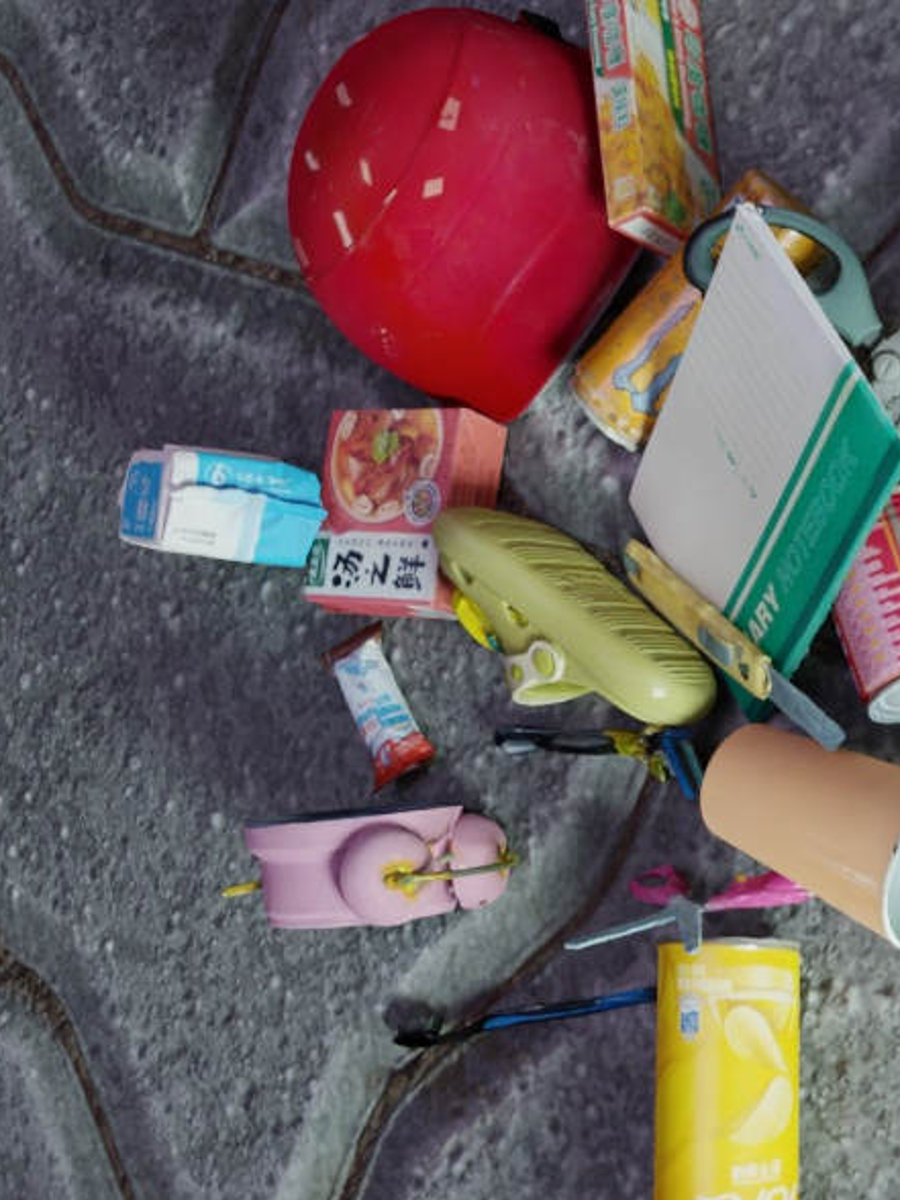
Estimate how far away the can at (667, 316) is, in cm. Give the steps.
Opposite edges: (800, 201), (597, 429)
Real size parallel to the image plane ≈ 15.6 cm
Size in pixels = √((800 - 597)² + (429 - 201)²) = 305 px
Focal length ≈ 1870 px
Distance from the camera = focal length × real size / size in pixels = 1870 × 15.6 / 305 = 95.6 cm
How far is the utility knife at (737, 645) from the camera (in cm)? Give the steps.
Opposite edges: (623, 554), (840, 747)
Real size parallel to the image plane ≈ 14.2 cm
Size in pixels = √((840 - 623)² + (747 - 554)²) = 290 px
Distance from the camera = focal length × real size / size in pixels = 1870 × 14.2 / 290 = 91.6 cm
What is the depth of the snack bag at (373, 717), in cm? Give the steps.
Opposite edges: (349, 637), (409, 776)
Real size parallel to the image plane ≈ 8.7 cm
Size in pixels = √((409 - 349)² + (776 - 637)²) = 151 px
Distance from the camera = focal length × real size / size in pixels = 1870 × 8.7 / 151 = 107.7 cm
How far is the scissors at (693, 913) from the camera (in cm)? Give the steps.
Opposite edges: (566, 950), (811, 898)
Real size parallel to the image plane ≈ 11.9 cm
Size in pixels = √((811 - 566)² + (950 - 898)²) = 250 px
Distance from the camera = focal length × real size / size in pixels = 1870 × 11.9 / 250 = 89.0 cm
